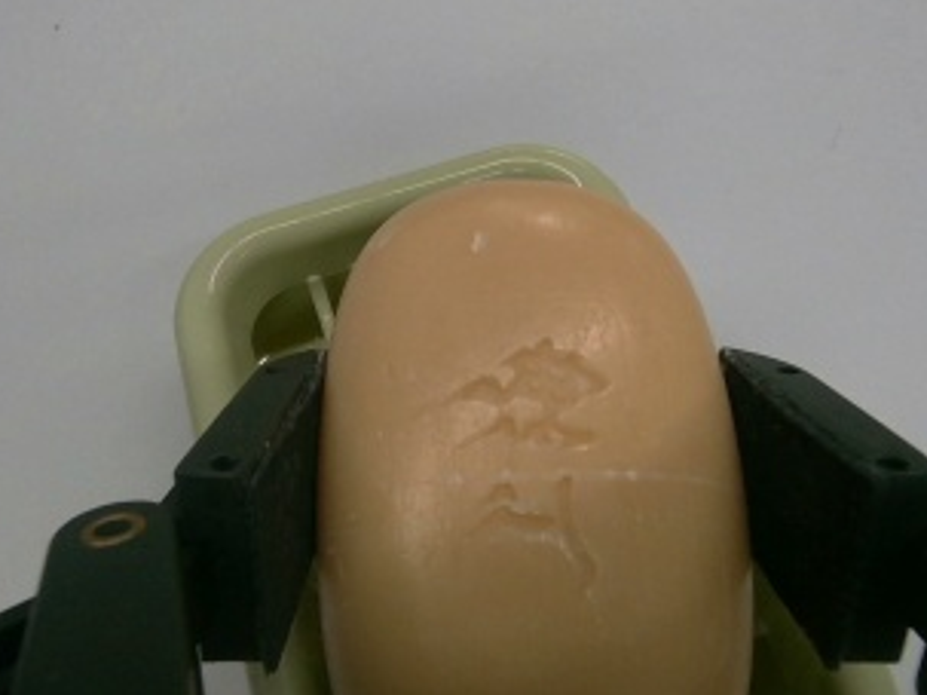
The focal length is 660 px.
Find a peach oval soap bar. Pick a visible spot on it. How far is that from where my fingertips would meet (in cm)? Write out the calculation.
Where the fingertips would meet: at (513, 396), depth ≈ 11.2 cm
Peach oval soap bar: at (536, 552), depth ≈ 7.2 cm
Ahead = object depth - fingertip depth = 7.2 - 11.2 = -4.0 cm
Right of the fingertips ≈ -0.1 cm
Down from the fingertips ≈ 1.5 cm
Straight-line distance = √(ahead² + right² + down²) = √((-4.0)² + (-0.1)² + 1.5²) = 4.3 cm
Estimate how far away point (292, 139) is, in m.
0.167
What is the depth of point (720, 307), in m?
0.148
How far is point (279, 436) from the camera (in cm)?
7.5
